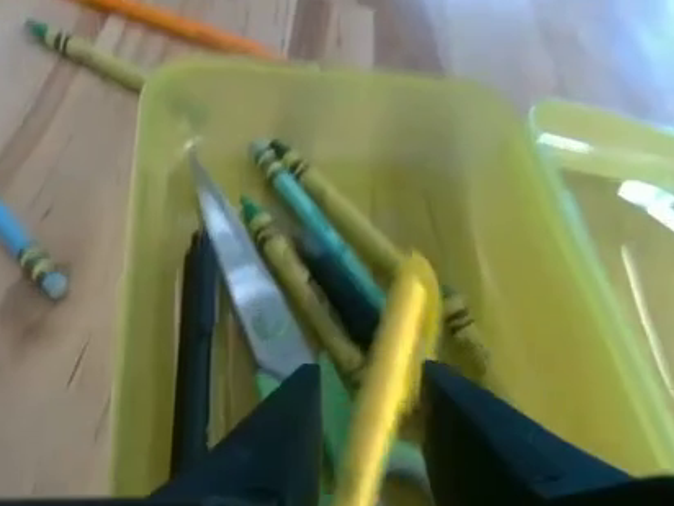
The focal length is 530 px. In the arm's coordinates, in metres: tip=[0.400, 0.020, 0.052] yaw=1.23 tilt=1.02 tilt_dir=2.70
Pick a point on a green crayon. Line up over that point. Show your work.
Green crayon: pixel (69, 45)
Where the gripper would land: (319, 480)
Offset right in the picture ≈ -0.117 m
Offset up in the picture ≈ 0.179 m
Picture right, in the arm's axes = (cos(yaw), sin(yaw)) = (cos(1.23), sin(1.23)) = (0.334, 0.942)
Picture up, in the arm's axes = (-sin(yaw), cos(yaw)) = (-0.942, 0.334)
Move = offset right · picture right + offset up · picture up = -0.117 · (0.334, 0.942) + 0.179 · (-0.942, 0.334) = (-0.208, -0.050) m
Goal = tip + move = (0.400, 0.020) + (-0.208, -0.050) = (0.192, -0.030) m
Length of the move = √((-0.208)² + (-0.050)²) = 0.214 m
Already lined up (within 0.02 m)? 0.214 ≥ 0.02, so no
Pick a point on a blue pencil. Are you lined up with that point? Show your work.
Blue pencil: pixel (33, 257)
Where the gripper would land: (319, 480)
Offset right in the picture ≈ -0.098 m
Offset up in the picture ≈ 0.064 m
Picture right, in the arm's axes = (cos(yaw), sin(yaw)) = (cos(1.23), sin(1.23)) = (0.334, 0.942)
Picture up, in the arm's axes = (-sin(yaw), cos(yaw)) = (-0.942, 0.334)
Move = offset right · picture right + offset up · picture up = -0.098 · (0.334, 0.942) + 0.064 · (-0.942, 0.334) = (-0.093, -0.071) m
Goal = tip + move = (0.400, 0.020) + (-0.093, -0.071) = (0.307, -0.051) m
Length of the move = √((-0.093)² + (-0.071)²) = 0.117 m
Lined up (within 0.02 m)? 0.117 ≥ 0.02, so no
